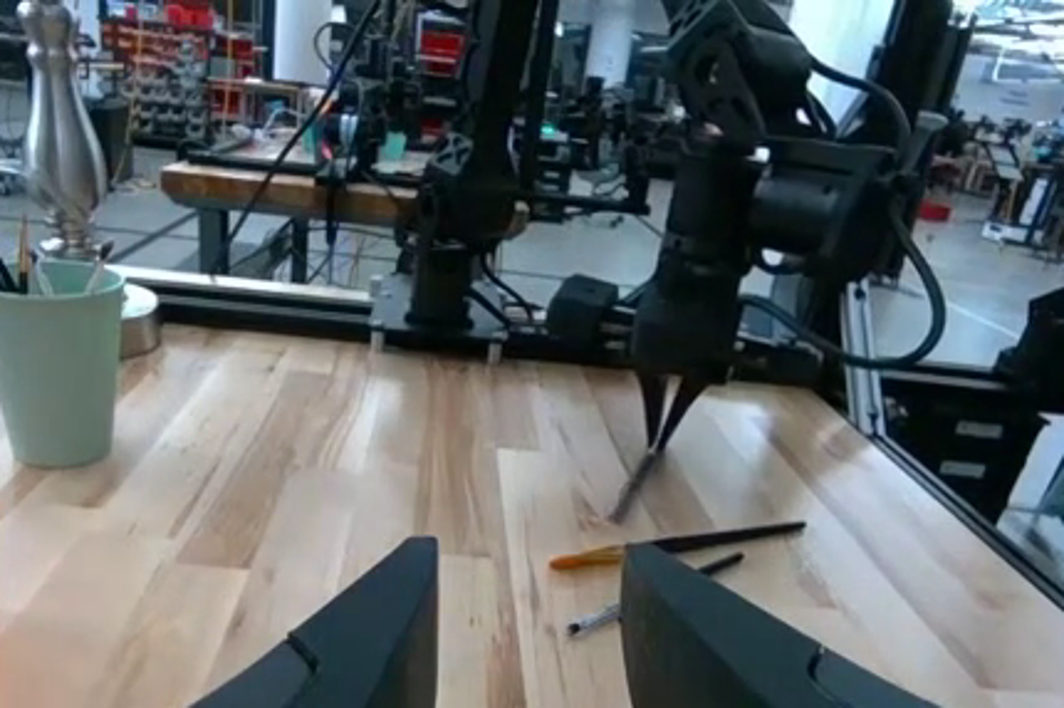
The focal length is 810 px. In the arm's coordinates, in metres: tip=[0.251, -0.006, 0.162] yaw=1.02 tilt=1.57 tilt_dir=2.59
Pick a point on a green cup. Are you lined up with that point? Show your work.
Green cup: at (50, 332)
Going straight down, the gripper lands: below the image
Error right in the image ≈ -0.231 m
Error up in the image ≈ 0.334 m
Image right, in the arm's axes = (cos(yaw), sin(yaw)) = (cos(1.02), sin(1.02)) = (0.523, 0.852)
Image up, in the arm's axes = (-sin(yaw), cos(yaw)) = (-0.852, 0.523)
Move = error right · image right + error up · image up = -0.231 · (0.523, 0.852) + 0.334 · (-0.852, 0.523) = (-0.405, -0.022) m
New position = tip + move = (0.251, -0.006) + (-0.405, -0.022) = (-0.154, -0.028) m
Distance to move = √((-0.405)² + (-0.022)²) = 0.406 m
Lined up (within 0.02 m)? 0.406 ≥ 0.02, so no
